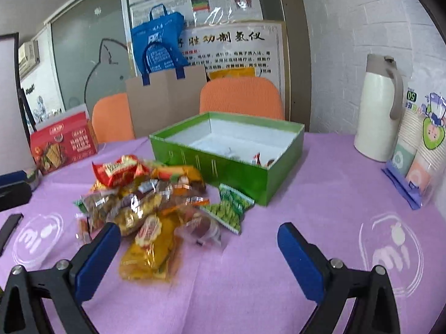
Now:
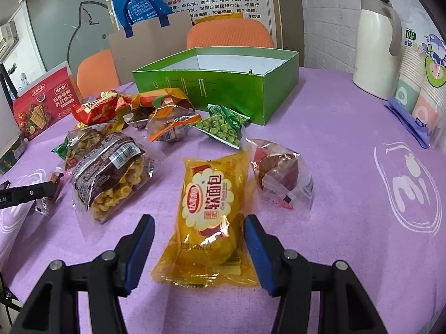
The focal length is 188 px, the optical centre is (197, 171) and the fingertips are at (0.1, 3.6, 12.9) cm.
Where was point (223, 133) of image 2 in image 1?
[227, 217]
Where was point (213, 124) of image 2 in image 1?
[221, 209]
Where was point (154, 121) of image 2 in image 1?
[170, 198]
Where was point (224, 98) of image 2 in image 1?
[232, 180]
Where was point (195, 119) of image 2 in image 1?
[205, 202]
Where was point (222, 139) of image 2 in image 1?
[226, 223]
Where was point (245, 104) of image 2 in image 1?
[250, 186]
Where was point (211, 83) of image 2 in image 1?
[222, 166]
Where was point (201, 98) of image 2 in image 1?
[213, 177]
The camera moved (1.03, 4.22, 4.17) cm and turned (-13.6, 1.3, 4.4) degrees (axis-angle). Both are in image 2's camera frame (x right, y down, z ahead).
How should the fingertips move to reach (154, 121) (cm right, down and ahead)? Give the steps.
Match in image 1: (170, 198)
Lens distortion: too large to triangulate
Depth ≈ 21.5 cm
Right of the camera ≈ -5.2 cm
Down from the camera ≈ -6.0 cm
Offset = (right, down, depth) − fingertips = (-5.2, -6.0, 21.5) − (0.1, 3.6, 12.9) = (-5.3, -9.6, 8.6) cm
Between the fingers? no
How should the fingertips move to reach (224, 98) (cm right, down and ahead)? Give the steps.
Match in image 1: (232, 180)
Lens distortion: too large to triangulate
Depth ≈ 24.1 cm
Right of the camera ≈ 3.6 cm
Down from the camera ≈ -9.9 cm
Offset = (right, down, depth) − fingertips = (3.6, -9.9, 24.1) − (0.1, 3.6, 12.9) = (3.5, -13.5, 11.2) cm
Between the fingers? no
